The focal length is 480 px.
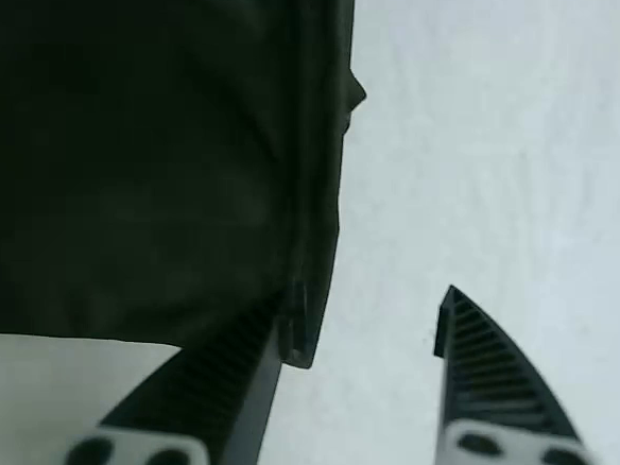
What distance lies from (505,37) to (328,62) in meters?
0.06

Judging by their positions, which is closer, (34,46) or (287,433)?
(34,46)

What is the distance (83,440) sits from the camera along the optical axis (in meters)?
0.08

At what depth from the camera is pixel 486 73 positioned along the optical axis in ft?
0.56

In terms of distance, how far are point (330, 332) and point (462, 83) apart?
112mm

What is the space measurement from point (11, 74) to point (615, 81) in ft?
0.72

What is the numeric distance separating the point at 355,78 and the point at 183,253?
9.7 cm

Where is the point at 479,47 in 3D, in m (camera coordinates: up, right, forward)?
(0.067, 0.061, 0.170)

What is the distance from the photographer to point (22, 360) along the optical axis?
217 mm

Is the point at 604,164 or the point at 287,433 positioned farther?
the point at 287,433

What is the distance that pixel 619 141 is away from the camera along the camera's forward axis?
17.5cm

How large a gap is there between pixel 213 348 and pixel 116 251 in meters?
0.11

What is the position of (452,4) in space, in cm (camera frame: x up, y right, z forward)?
(8.0, 5.0, 16.7)

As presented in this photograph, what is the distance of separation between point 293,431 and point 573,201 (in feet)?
0.51

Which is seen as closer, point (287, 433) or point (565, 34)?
point (565, 34)

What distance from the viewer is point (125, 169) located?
0.622ft

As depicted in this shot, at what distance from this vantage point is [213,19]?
171 millimetres

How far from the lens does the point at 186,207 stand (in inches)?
7.56

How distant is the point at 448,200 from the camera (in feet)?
0.61

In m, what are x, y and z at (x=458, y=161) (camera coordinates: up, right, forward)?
(0.027, 0.057, 0.181)

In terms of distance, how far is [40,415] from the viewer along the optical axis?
0.23 metres
